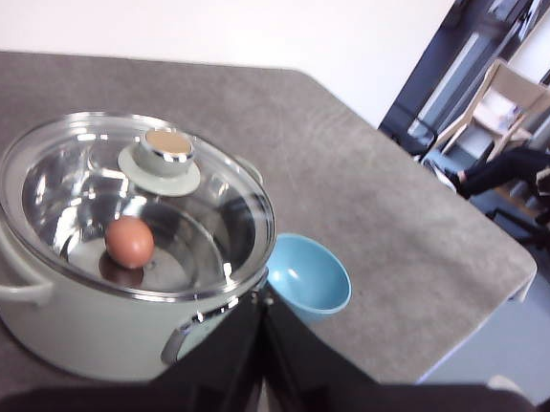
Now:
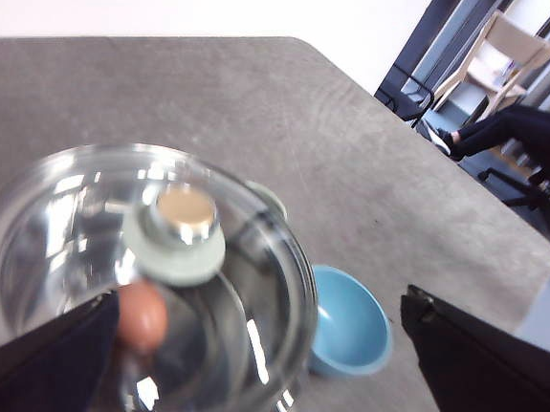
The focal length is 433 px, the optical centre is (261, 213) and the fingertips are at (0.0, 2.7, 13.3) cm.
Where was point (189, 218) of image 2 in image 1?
[170, 149]
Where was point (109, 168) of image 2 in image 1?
[114, 131]
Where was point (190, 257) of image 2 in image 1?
[171, 180]
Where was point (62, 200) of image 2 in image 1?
[77, 150]
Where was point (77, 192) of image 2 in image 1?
[89, 147]
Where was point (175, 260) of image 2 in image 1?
[159, 180]
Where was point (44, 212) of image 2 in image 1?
[62, 157]
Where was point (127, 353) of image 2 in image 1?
[120, 268]
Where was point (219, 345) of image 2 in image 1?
[195, 275]
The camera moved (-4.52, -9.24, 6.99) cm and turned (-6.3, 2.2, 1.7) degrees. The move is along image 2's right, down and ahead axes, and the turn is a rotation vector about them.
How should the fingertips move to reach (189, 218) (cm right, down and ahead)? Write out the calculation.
In image 1: (170, 149)
Lens distortion: small
With the camera's turn undone = (170, 149) rotated by (6.3, -2.2, -1.7) degrees = (148, 102)
Shift in y = 102 − 218 = -116 px
Pixels from centre = 102 − 213 = -111 px
Depth = (focal length × move down − pixels from centre × move ahead) / shift = (433 × (-9.24) − (-111) × 6.99) / (-116) = (-4000.92 − (-775.89)) / (-116) = -3225.03 / (-116) = 27.8 cm
Right of the camera = (x − centre x) × depth / focal length = (189 − 261) × 27.8 / 433 = -4.6 cm
Down from the camera = (y − centre y) × depth / focal length = (218 − 213) × 27.8 / 433 = 0.3 cm
From the fingertips = (right, down, depth) − fingertips = (-4.6, 0.3, 27.8) − (0.0, 2.7, 13.3) = (-4.6, -2.4, 14.5) cm
Between the fingers? no
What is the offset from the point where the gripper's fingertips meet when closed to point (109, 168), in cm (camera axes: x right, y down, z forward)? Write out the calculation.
In image 1: (114, 131)
Lens distortion: small
With the camera's turn undone = (114, 131) rotated by (6.3, -2.2, -1.7) degrees = (88, 84)
Shift in y = 84 − 168 = -84 px
Pixels from centre = 84 − 213 = -129 px
Depth = (focal length × move down − pixels from centre × move ahead) / shift = (433 × (-9.24) − (-129) × 6.99) / (-84) = (-4000.92 − (-901.71)) / (-84) = -3099.21 / (-84) = 36.9 cm
Right of the camera = (x − centre x) × depth / focal length = (109 − 261) × 36.9 / 433 = -13.0 cm
Down from the camera = (y − centre y) × depth / focal length = (168 − 213) × 36.9 / 433 = -3.8 cm
From the fingertips = (right, down, depth) − fingertips = (-13.0, -3.8, 36.9) − (0.0, 2.7, 13.3) = (-13.0, -6.5, 23.6) cm
Between the fingers? no
